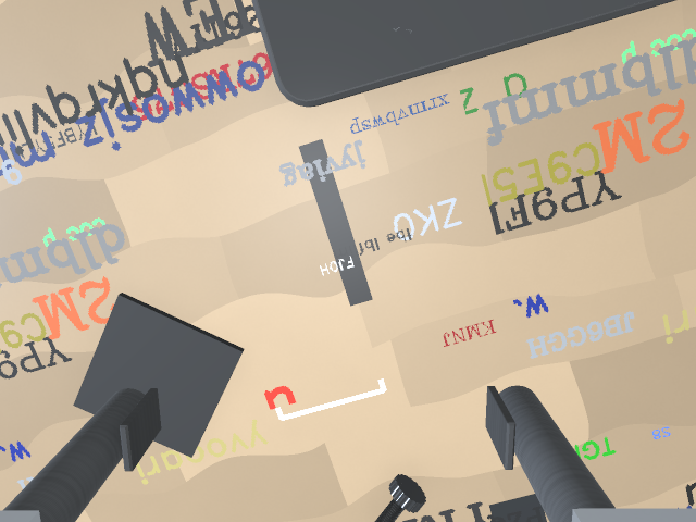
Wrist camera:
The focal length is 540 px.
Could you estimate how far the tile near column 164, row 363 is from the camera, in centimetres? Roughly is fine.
20 centimetres
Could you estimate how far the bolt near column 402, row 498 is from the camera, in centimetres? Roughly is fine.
20 centimetres
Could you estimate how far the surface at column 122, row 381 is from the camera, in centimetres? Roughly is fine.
21 centimetres
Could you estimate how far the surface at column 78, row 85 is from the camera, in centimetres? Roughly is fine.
18 centimetres
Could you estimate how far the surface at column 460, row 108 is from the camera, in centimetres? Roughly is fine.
18 centimetres
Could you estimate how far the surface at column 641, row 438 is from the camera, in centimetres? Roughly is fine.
21 centimetres
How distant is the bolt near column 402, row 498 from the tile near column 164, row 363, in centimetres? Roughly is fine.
10 centimetres
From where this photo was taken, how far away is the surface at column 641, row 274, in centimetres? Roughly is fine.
20 centimetres
